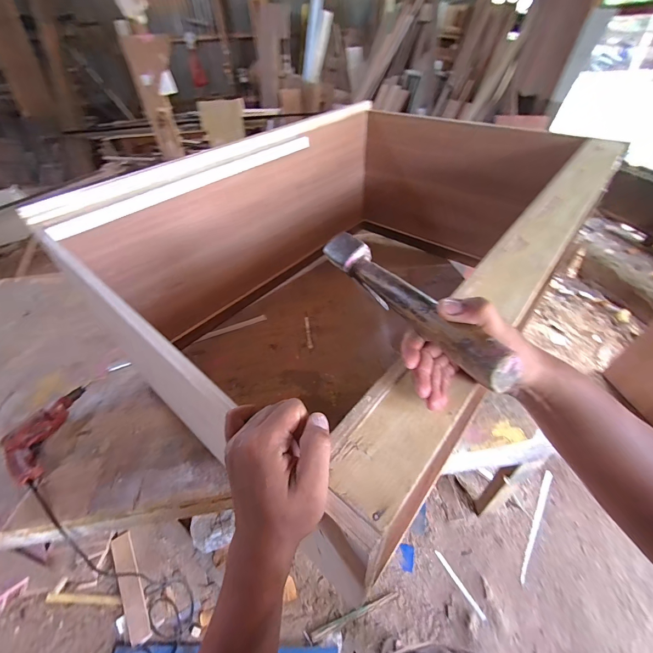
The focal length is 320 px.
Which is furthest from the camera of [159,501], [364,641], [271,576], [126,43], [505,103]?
[126,43]

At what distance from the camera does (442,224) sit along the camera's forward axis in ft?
4.276

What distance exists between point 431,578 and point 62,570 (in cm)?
133.0

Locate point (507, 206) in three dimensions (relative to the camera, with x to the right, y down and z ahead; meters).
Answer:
(0.590, -0.392, 1.042)

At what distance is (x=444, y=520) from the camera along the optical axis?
127.3cm

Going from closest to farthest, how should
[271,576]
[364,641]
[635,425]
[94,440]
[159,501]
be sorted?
1. [271,576]
2. [635,425]
3. [159,501]
4. [94,440]
5. [364,641]

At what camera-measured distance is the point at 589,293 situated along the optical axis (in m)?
2.105

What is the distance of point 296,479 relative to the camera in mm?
250

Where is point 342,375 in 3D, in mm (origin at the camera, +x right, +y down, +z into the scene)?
(47, 146, 961)

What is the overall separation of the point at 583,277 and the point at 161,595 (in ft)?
9.480

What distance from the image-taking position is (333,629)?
1115 millimetres

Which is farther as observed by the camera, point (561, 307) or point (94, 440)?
point (561, 307)

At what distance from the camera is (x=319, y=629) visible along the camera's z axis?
1.116 metres

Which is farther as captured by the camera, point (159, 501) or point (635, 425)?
point (159, 501)

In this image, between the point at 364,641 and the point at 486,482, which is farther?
the point at 486,482

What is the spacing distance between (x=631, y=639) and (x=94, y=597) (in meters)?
1.801

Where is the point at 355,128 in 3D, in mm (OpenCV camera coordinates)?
(113, -768, 1238)

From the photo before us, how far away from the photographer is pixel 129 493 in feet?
2.420

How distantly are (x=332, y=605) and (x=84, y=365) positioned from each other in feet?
3.941

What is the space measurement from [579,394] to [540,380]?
0.036m

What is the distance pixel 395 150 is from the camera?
1.280 metres

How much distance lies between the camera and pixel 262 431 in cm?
27.0

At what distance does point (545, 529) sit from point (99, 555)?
5.488 feet
